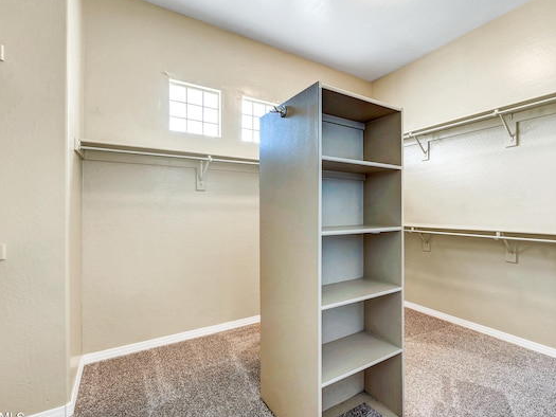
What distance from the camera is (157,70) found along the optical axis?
260cm

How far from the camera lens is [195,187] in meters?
2.75

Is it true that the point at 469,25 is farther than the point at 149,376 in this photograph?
Yes

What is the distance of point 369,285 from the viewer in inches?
66.5

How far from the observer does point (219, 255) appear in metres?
2.89

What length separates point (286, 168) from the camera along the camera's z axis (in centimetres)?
158

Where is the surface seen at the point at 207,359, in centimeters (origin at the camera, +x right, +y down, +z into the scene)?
(-61, 129, 233)

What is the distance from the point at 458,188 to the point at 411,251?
95cm

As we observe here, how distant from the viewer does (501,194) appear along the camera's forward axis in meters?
2.59

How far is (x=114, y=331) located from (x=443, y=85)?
4.27 metres

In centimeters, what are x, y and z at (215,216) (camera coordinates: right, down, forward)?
(-65, 9, 286)

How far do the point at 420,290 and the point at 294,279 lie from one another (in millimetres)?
2593

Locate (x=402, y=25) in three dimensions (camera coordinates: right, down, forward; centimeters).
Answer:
(129, -188, 278)

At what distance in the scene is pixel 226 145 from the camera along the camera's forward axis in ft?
9.64

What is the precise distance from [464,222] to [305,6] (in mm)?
2728

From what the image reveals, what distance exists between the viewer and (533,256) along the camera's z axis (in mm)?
2390

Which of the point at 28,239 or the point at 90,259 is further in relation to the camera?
the point at 90,259

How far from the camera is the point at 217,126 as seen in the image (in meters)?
2.92

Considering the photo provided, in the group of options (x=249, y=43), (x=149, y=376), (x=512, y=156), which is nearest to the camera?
(x=149, y=376)

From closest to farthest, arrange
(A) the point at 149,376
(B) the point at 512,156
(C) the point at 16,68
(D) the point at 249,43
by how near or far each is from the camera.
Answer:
(C) the point at 16,68
(A) the point at 149,376
(B) the point at 512,156
(D) the point at 249,43

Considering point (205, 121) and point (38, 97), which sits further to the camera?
point (205, 121)

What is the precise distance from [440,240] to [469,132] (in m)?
1.23

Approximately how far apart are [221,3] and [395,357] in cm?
319
